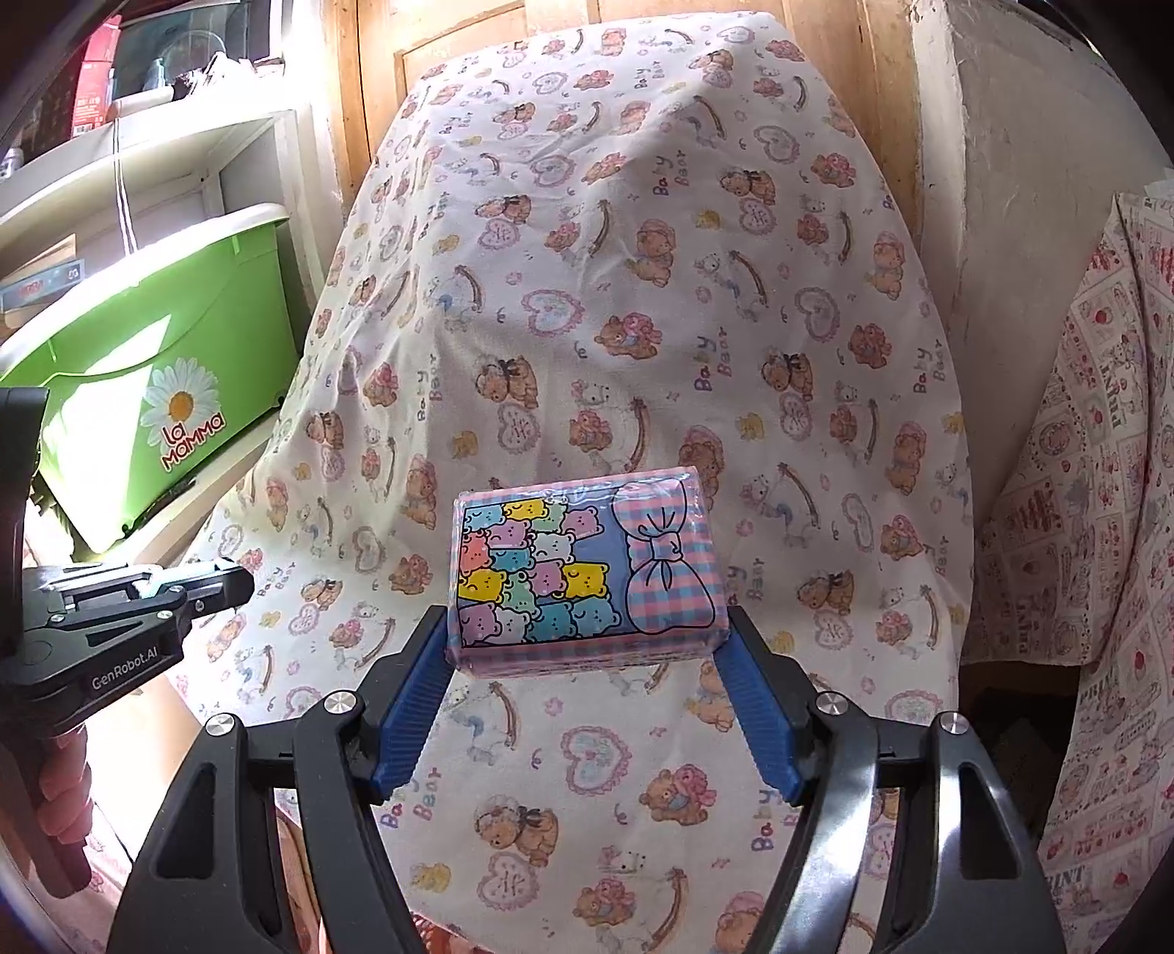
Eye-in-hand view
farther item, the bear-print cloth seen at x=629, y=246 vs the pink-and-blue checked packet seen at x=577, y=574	bear-print cloth
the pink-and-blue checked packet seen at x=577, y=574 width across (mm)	69
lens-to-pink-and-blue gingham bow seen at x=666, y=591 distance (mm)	107
